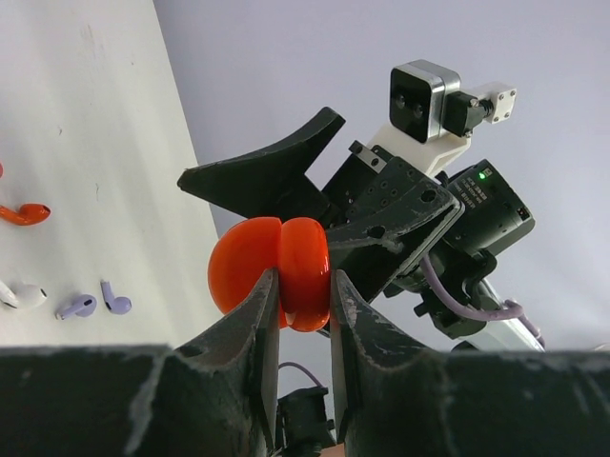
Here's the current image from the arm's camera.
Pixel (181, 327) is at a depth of 46.0 cm.
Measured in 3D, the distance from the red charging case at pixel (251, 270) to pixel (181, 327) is 35.2 cm.
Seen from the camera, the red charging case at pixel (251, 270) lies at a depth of 15.3 cm.
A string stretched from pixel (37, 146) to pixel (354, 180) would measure 23.3 cm.
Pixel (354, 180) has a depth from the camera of 26.8 cm.
